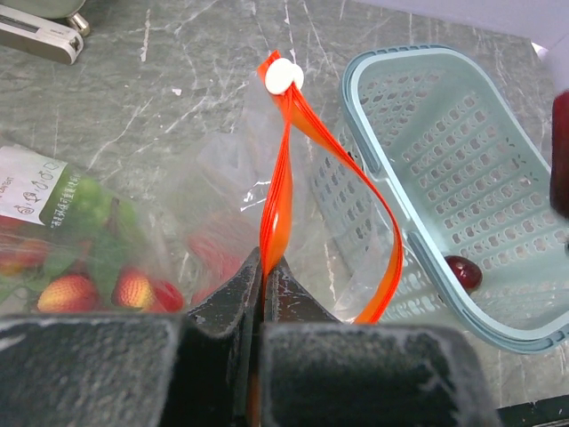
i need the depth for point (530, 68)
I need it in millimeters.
747 millimeters
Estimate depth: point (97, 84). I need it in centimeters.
43.7 centimeters
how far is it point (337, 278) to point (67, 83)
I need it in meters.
0.411 meters
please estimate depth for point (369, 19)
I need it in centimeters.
65.3 centimeters
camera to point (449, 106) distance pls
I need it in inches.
16.3 inches
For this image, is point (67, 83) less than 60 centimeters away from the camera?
yes
